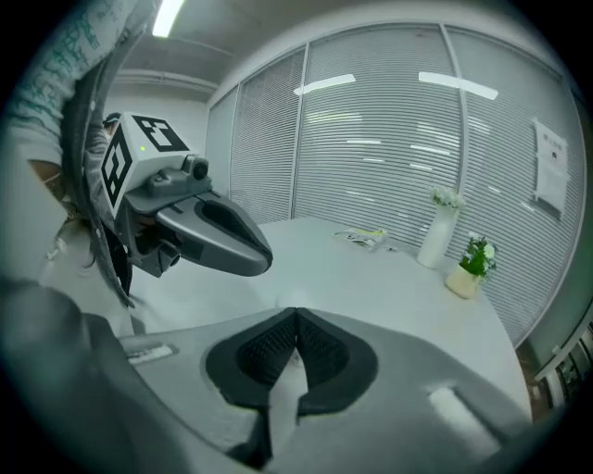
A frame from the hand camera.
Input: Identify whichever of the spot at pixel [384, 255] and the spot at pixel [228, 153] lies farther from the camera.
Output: the spot at pixel [228, 153]
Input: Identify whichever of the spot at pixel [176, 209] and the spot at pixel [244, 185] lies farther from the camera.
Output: the spot at pixel [244, 185]
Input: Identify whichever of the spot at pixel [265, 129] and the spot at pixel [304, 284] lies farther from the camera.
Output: the spot at pixel [265, 129]
